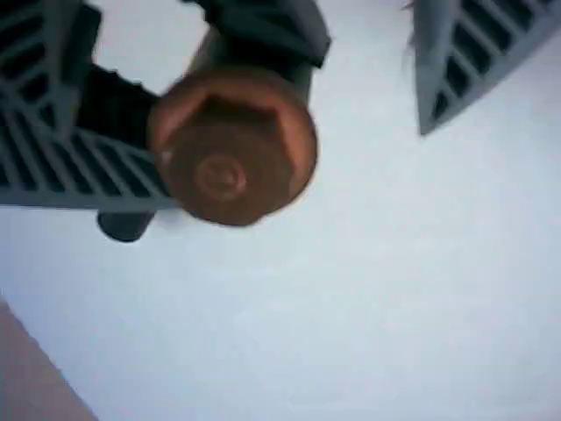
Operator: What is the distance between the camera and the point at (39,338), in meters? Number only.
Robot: 0.181
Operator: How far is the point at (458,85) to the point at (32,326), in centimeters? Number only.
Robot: 19.5
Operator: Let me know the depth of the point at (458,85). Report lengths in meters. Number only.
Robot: 0.078
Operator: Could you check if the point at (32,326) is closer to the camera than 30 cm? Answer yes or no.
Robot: yes
